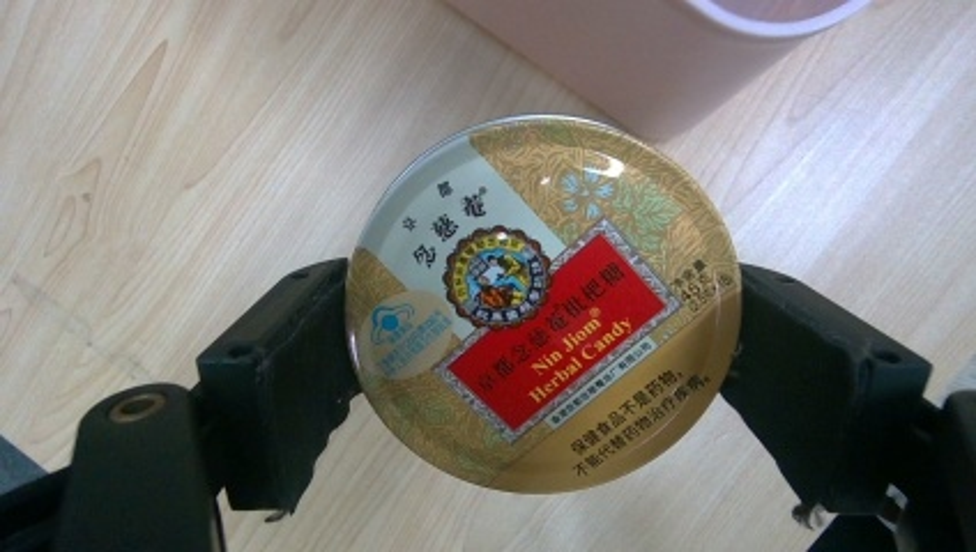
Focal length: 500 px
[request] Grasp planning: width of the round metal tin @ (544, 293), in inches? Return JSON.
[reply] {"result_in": 2.6}
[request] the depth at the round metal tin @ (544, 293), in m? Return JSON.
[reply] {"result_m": 0.082}
